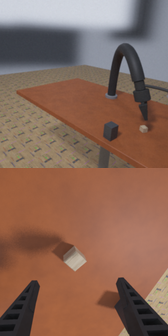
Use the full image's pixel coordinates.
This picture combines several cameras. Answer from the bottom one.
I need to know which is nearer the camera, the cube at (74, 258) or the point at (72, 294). cube at (74, 258)
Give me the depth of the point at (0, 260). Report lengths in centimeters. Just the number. 17.6
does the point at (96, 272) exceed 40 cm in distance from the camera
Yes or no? No.
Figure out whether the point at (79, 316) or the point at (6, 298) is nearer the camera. point at (6, 298)
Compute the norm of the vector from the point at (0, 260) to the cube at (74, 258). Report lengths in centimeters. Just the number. 12.1
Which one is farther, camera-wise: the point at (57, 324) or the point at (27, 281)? point at (57, 324)
